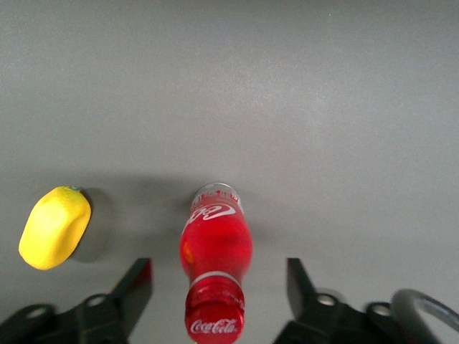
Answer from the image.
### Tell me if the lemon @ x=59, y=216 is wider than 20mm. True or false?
True.

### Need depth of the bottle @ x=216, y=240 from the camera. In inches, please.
6.3

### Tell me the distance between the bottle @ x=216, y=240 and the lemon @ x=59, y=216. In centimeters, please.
16.4

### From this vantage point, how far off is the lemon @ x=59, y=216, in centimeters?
24.2

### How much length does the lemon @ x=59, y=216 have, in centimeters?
7.7

